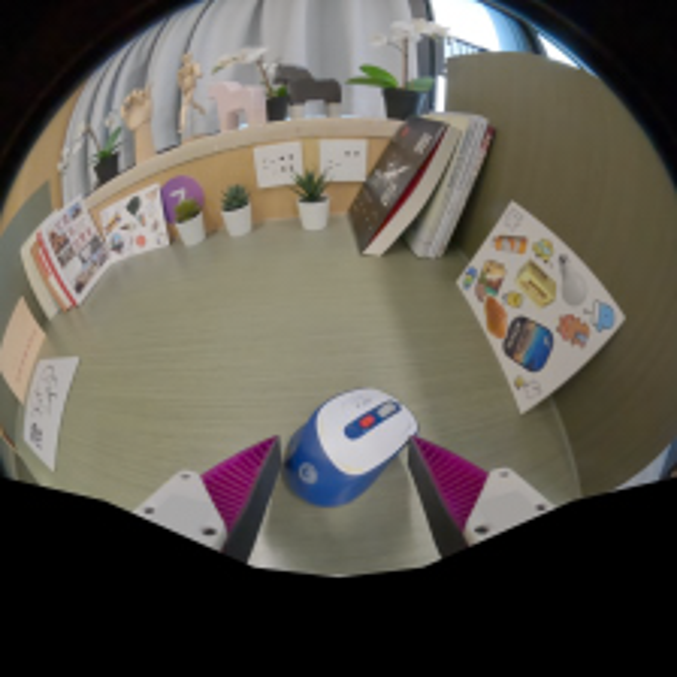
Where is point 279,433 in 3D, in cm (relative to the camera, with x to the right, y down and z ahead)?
(-5.1, 8.2, 21.3)

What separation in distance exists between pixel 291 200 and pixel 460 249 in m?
0.33

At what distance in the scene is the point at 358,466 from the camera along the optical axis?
0.479 ft

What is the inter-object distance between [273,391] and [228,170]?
1.399ft

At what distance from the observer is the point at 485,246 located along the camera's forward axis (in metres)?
0.30

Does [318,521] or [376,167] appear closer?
[318,521]

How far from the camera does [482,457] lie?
0.19 m

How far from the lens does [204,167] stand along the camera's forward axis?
37.9cm

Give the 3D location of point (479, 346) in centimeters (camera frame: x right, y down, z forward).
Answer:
(16.0, 1.0, 27.3)

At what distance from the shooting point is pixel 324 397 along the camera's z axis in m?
0.24

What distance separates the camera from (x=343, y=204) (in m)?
0.48

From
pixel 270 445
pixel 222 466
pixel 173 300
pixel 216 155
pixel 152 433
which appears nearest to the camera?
pixel 222 466

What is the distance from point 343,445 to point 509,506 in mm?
103

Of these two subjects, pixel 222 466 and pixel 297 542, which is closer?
pixel 222 466

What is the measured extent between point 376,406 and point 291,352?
13.0 cm

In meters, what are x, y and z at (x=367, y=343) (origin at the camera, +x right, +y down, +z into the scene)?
(0.030, 0.006, 0.279)

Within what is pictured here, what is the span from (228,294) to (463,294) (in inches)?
12.69

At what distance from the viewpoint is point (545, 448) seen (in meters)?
0.18

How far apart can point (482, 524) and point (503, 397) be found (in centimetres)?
20.7

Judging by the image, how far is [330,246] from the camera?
41.3 centimetres

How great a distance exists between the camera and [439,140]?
0.25 meters

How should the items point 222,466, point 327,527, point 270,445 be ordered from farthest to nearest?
1. point 327,527
2. point 270,445
3. point 222,466

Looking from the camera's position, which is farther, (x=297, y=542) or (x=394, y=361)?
(x=394, y=361)
